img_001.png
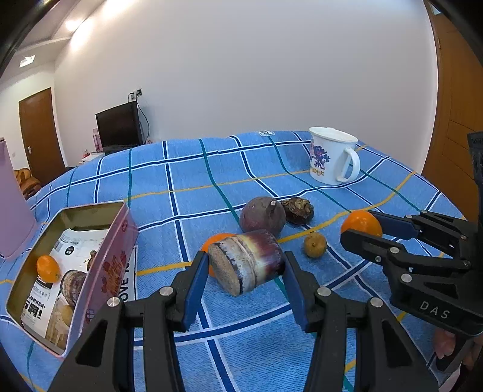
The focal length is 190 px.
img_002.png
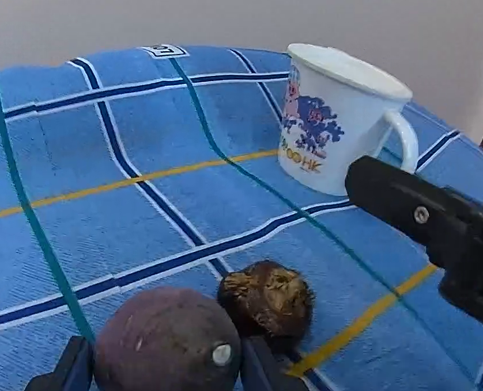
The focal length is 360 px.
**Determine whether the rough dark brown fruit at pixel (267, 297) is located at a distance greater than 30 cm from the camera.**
No

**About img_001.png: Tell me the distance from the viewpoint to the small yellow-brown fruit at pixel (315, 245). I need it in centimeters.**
Around 18.1 cm.

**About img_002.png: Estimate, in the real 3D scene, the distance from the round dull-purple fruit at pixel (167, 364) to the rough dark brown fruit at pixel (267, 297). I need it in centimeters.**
Best guess: 6.2 cm.

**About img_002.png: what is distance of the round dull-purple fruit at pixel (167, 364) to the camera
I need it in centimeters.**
Maybe 9.0 cm.

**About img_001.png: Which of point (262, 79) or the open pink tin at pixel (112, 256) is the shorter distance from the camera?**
Pretty sure it's the open pink tin at pixel (112, 256).

